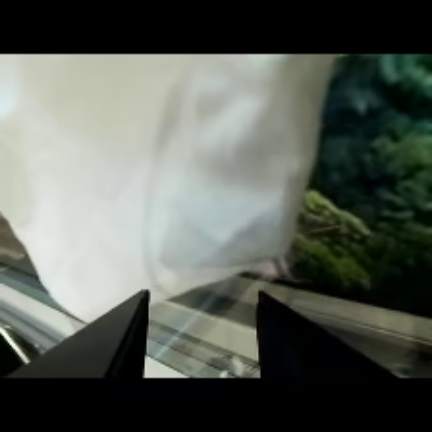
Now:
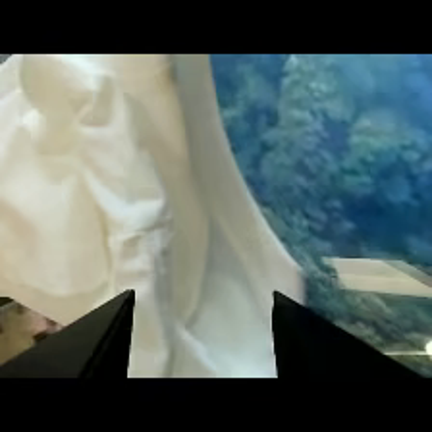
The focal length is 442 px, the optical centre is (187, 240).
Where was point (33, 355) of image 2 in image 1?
on the gripper
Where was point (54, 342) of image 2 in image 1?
on the gripper
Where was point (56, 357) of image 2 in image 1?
on the gripper
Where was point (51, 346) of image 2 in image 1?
on the gripper
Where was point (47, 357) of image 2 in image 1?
on the gripper
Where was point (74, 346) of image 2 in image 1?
on the gripper
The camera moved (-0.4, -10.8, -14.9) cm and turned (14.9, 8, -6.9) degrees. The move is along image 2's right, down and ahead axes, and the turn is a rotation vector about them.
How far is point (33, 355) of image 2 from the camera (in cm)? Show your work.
Same point in image 1: it moves with the camera, so can't triangulate
Estimated depth ≈ 10.2 cm
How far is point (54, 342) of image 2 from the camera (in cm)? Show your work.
Same point in image 1: it moves with the camera, so can't triangulate
Estimated depth ≈ 11.0 cm
